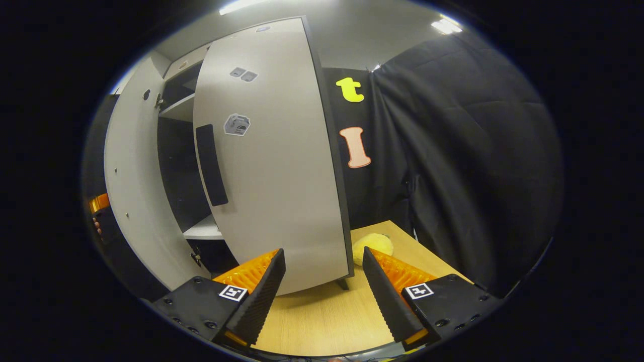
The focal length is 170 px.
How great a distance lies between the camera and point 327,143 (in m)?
0.274

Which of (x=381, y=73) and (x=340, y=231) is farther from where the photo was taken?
(x=381, y=73)

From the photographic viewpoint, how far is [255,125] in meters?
0.222

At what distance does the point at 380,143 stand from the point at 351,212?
573 millimetres

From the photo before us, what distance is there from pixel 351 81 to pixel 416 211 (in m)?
1.168

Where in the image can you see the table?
[322, 317]

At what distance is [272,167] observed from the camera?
245mm

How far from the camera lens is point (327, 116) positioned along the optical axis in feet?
0.865

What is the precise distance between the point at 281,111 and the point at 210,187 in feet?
0.587

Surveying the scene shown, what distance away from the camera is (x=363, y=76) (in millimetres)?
1015

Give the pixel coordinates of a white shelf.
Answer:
[204, 230]

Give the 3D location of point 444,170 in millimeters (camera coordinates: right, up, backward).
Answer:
(625, 83, -656)

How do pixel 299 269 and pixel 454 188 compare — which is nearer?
pixel 299 269

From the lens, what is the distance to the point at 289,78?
0.224m

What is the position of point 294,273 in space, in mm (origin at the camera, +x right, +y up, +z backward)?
(-62, -212, -286)

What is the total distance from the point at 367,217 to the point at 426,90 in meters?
1.010

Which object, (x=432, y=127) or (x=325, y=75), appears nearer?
(x=432, y=127)

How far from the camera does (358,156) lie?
0.993 m

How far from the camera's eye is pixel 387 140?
1.012m
